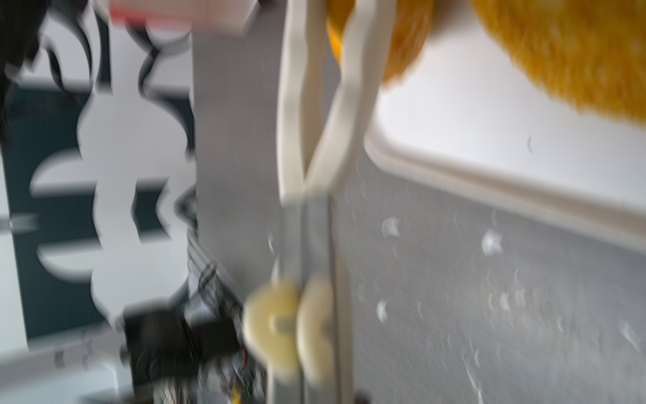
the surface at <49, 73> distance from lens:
59.3 centimeters
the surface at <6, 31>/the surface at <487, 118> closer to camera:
The surface at <487, 118>
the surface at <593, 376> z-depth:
16.5 centimeters
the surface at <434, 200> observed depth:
22.9 centimeters
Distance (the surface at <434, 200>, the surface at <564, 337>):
9.1 centimeters
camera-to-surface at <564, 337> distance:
17.4 centimeters
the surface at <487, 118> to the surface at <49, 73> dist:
67.9 centimeters
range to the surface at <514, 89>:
18.1 centimeters
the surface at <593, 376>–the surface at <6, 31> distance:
39.2 centimeters
